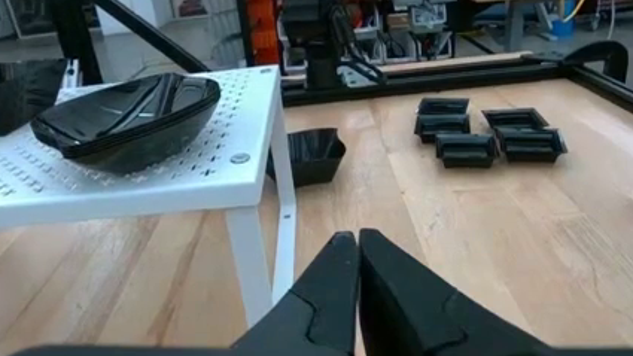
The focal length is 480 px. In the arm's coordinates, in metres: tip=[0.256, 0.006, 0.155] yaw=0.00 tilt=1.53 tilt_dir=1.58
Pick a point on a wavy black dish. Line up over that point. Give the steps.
Wavy black dish: pixel (131, 124)
Going straight down, the gripper lands: below the image
Error right in the image ~ -0.087 m
Error up in the image ~ 0.109 m
Image right, in the arm's axes = (cos(yaw), sin(yaw)) = (cos(0.00), sin(0.00)) = (1.000, 0.000)
Image up, in the arm's axes = (-sin(yaw), cos(yaw)) = (0.000, 1.000)
Move = error right * image right + error up * image up = -0.087 * (1.000, 0.000) + 0.109 * (0.000, 1.000) = (-0.087, 0.109) m
Target = tip + move = (0.256, 0.006) + (-0.087, 0.109) = (0.169, 0.115) m
Length of the move = sqrt((-0.087)**2 + 0.109**2) = 0.139 m
Already lined up (within 0.02 m)? 0.139 >= 0.02, so no
